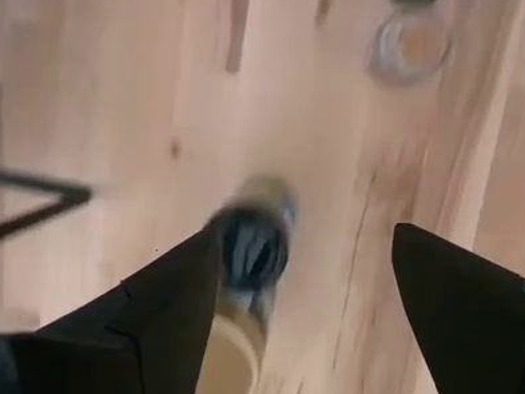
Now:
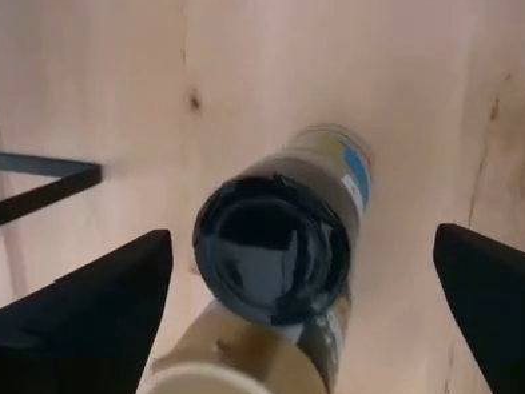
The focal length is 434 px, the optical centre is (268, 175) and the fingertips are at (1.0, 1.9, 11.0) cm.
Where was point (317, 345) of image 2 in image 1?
[262, 315]
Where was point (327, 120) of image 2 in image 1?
[268, 171]
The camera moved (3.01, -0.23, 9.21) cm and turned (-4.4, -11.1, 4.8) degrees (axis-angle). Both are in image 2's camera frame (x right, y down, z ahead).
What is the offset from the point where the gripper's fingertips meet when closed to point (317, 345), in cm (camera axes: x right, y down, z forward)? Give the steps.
In image 1: (262, 315)
Lens distortion: small
With the camera's turn undone = (262, 315) rotated by (4.4, 11.1, -4.8) degrees = (357, 278)
Shift in y = 278 − 345 = -67 px
Pixels from centre = 278 − 175 = 103 px
Depth = (focal length × move down − pixels from centre × move ahead) ÷ shift = (434 × (-0.23) − 103 × 9.21) ÷ (-67) = (-99.82 − 948.63) ÷ (-67) = -1048.45 ÷ (-67) = 15.6 cm
Right of the camera = (x − centre x) × depth ÷ focal length = (317 − 268) × 15.6 ÷ 434 = 1.8 cm
Down from the camera = (y − centre y) × depth ÷ focal length = (345 − 175) × 15.6 ÷ 434 = 6.1 cm
From the fingertips = (right, down, depth) − fingertips = (1.8, 6.1, 15.6) − (1.0, 1.9, 11.0) = (0.8, 4.2, 4.6) cm
If I closed now, would that point be between the fingertips? no
